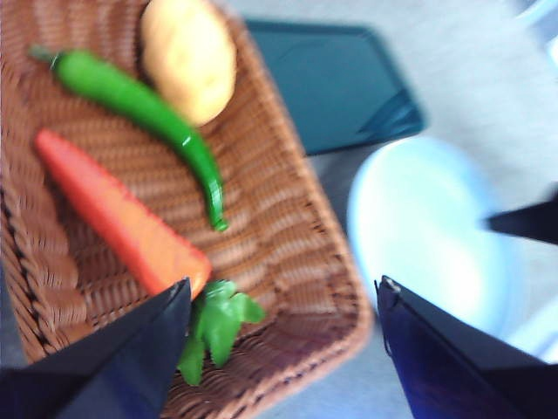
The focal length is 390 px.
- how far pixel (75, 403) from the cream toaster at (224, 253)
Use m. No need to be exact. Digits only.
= Not in this picture
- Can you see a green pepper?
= Yep
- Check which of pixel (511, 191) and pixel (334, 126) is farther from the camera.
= pixel (511, 191)
